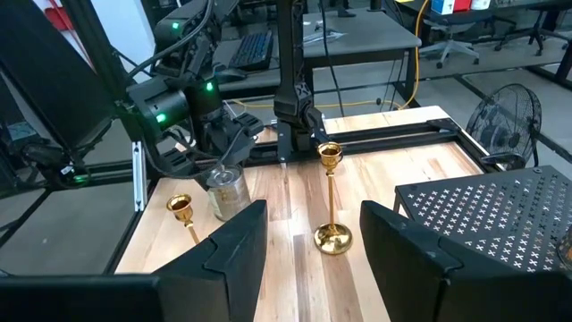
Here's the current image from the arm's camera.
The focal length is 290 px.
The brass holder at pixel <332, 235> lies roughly 16.3 inches from the fingertips.
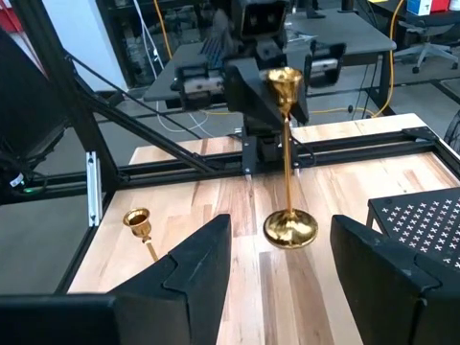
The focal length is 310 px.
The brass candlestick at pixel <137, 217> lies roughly 12.8 inches from the fingertips.
